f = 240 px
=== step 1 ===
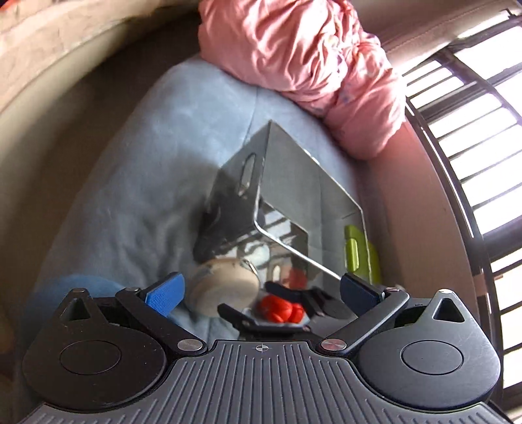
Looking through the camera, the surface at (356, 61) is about seven hundred twenty-seven millimetres away.
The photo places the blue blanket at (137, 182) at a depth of three hundred eight millimetres.
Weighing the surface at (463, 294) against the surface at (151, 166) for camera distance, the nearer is the surface at (151, 166).
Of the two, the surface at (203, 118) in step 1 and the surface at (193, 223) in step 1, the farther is the surface at (203, 118) in step 1.
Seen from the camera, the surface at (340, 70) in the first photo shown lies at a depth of six hundred forty-eight millimetres.
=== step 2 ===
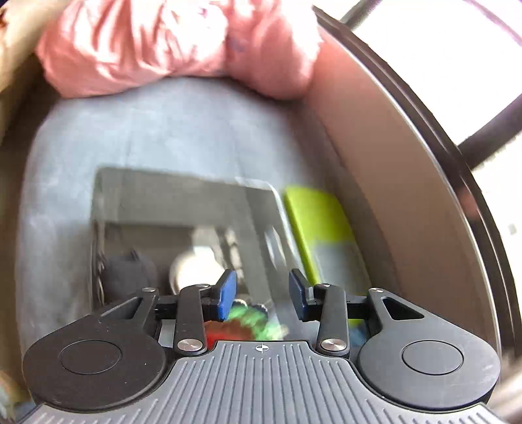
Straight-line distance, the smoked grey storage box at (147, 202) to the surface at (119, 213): sixty-one millimetres.
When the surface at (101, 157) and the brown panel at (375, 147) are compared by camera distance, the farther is the brown panel at (375, 147).
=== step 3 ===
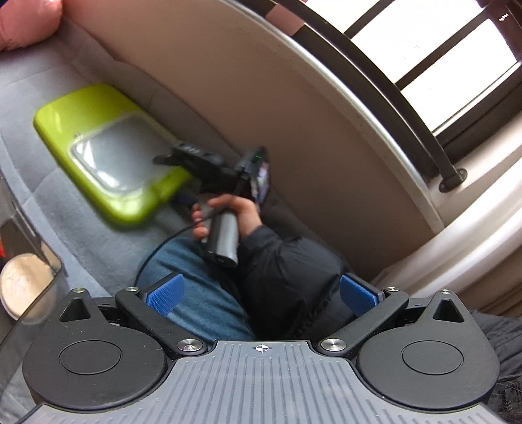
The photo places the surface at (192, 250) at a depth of three hundred fifteen millimetres.
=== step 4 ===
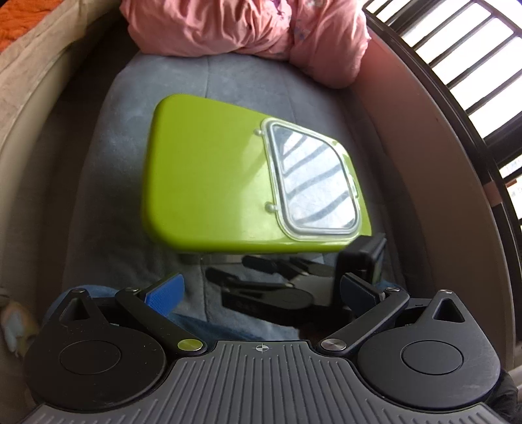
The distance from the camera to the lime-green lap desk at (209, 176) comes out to two hundred eighty-five millimetres.
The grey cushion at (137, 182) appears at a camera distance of three hundred eighty-two millimetres.
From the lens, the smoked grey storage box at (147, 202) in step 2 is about four hundred thirty-one millimetres away.
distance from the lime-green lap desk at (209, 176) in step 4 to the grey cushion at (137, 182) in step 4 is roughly one hundred eighty-one millimetres
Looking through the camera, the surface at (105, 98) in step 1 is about six hundred twelve millimetres away.
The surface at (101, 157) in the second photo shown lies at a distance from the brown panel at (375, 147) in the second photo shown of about seven hundred sixteen millimetres.
